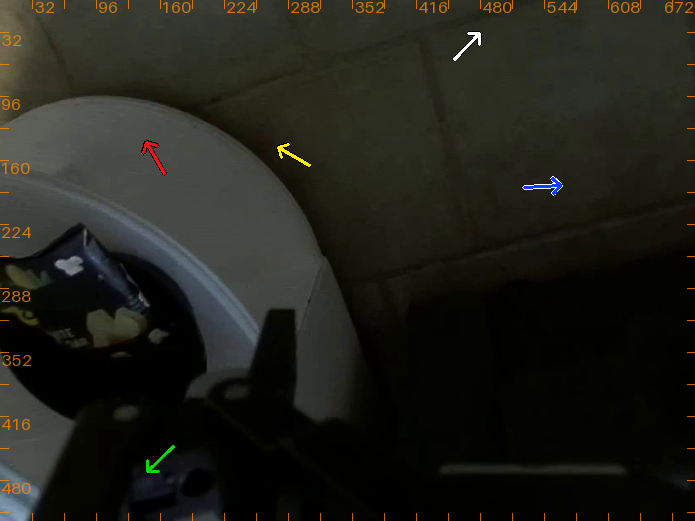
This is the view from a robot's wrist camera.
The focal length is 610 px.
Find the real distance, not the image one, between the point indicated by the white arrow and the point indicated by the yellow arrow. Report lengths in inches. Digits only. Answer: 12.0
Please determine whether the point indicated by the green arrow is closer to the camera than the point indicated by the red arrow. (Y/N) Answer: Y
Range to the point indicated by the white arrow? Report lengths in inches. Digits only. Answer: 30.6
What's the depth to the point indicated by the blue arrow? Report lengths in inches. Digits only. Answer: 33.4
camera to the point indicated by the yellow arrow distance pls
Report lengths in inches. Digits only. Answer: 34.2
